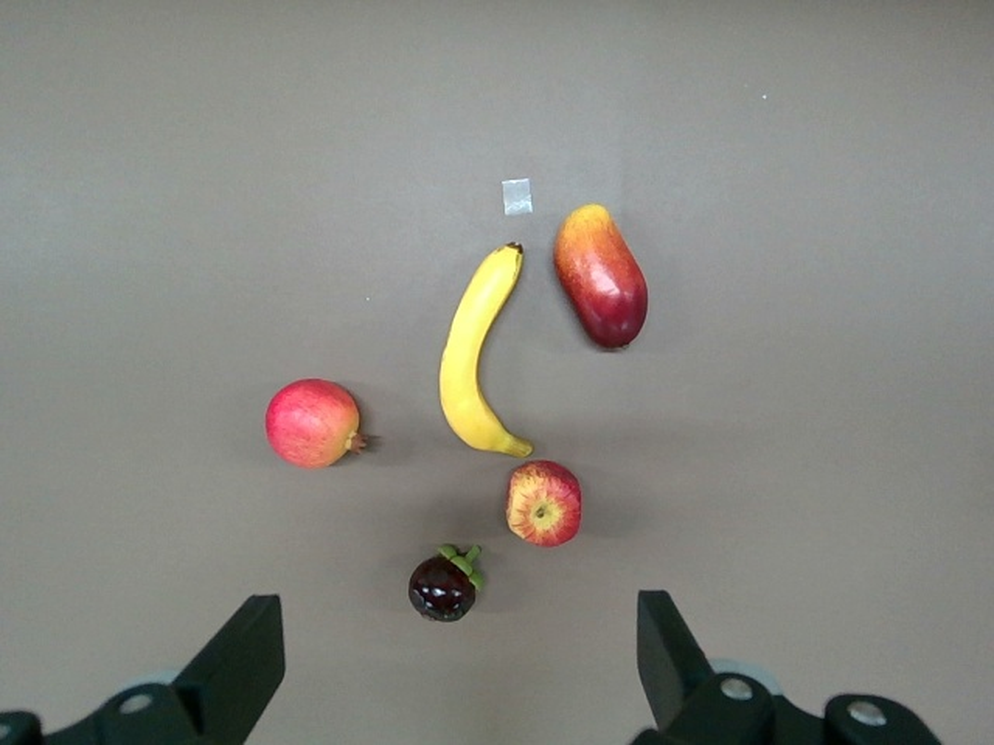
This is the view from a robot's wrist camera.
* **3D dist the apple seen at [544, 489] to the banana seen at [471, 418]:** 9 cm
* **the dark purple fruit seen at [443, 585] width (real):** 6 cm
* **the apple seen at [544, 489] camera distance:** 50 cm
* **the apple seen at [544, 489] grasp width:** 6 cm
